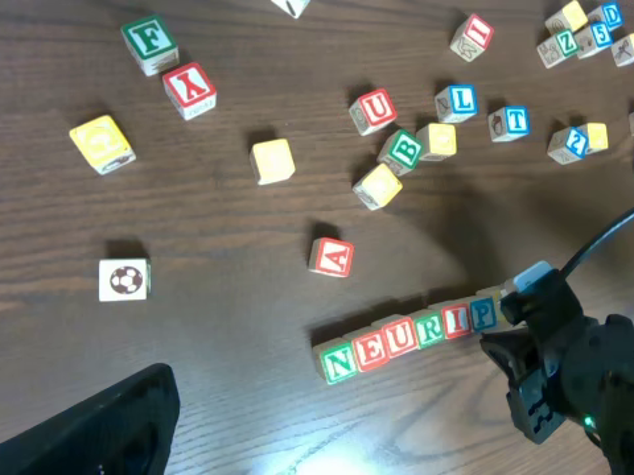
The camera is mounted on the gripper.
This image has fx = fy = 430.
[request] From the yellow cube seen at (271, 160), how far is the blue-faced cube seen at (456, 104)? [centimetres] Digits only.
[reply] 19.7
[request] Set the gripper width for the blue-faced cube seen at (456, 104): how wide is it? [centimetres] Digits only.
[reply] 4.2
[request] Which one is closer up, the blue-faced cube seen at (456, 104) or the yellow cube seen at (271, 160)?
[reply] yellow cube
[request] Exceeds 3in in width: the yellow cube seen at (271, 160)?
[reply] no
